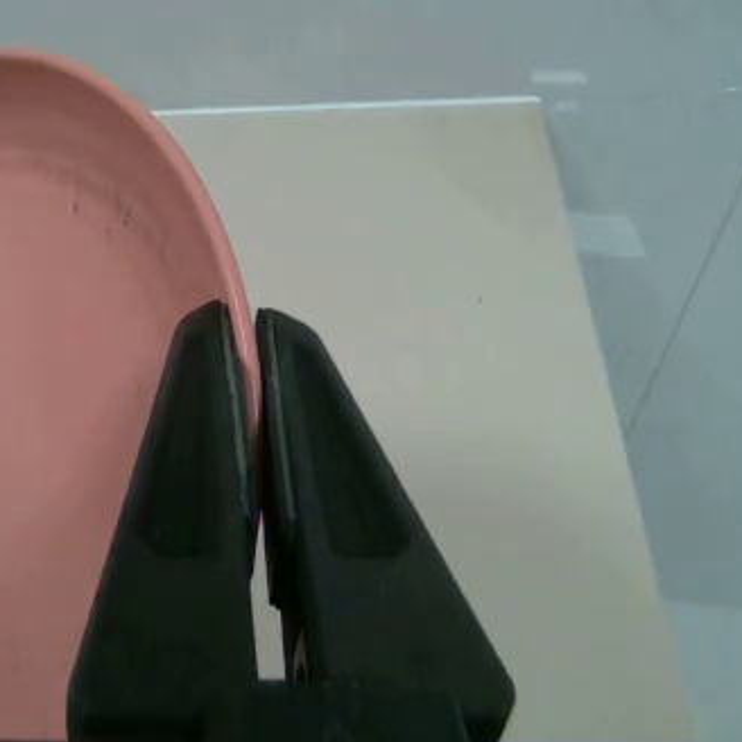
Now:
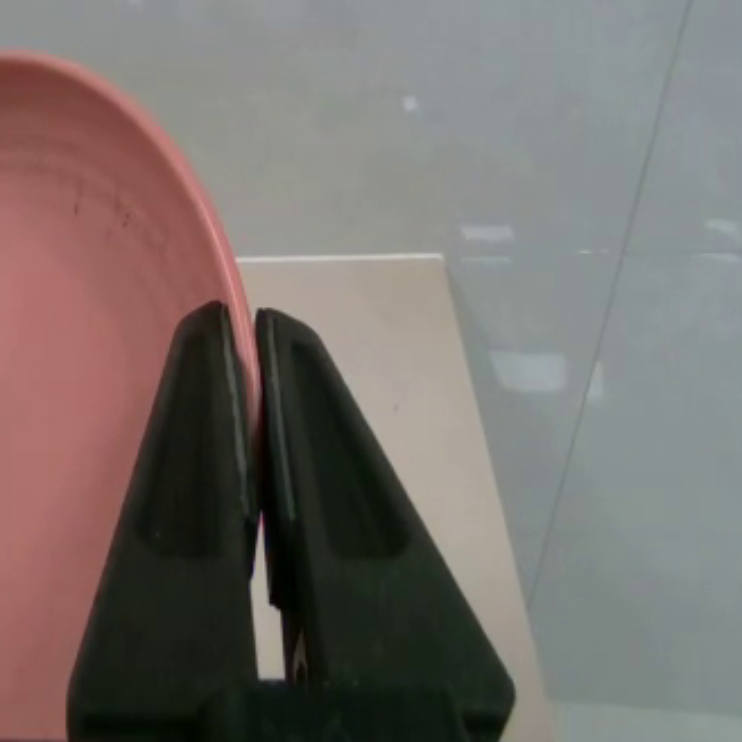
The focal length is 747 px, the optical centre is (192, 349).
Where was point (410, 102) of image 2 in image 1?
out of view
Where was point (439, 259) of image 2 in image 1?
[536, 102]
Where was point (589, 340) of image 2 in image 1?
[718, 203]
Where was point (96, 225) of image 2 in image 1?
moved
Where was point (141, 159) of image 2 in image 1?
moved
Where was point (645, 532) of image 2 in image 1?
out of view
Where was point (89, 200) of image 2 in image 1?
moved
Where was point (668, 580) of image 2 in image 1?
out of view
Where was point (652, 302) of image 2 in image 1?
out of view
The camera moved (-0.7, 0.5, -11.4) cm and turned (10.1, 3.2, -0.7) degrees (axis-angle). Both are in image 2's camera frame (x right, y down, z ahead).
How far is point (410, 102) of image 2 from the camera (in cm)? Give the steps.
In image 1: out of view, so can't triangulate
Estimated depth: about 64.2 cm
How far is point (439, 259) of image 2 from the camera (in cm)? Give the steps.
In image 1: (536, 102)
Lens distortion: small
With the camera's turn undone = (536, 102) rotated by (-10.1, -3.2, 0.7) degrees = (476, 249)
Shift in x = 476 - 439 = 37 px
Pixels from centre = 476 - 192 = 284 px
Depth = (focal length * move right - pixels from centre * move ahead) / shift = (747 * (-0.7) - 284 * (-11.4)) / 37 = (-522.9 - (-3237.6)) / 37 = 2714.7 / 37 = 73.4 cm
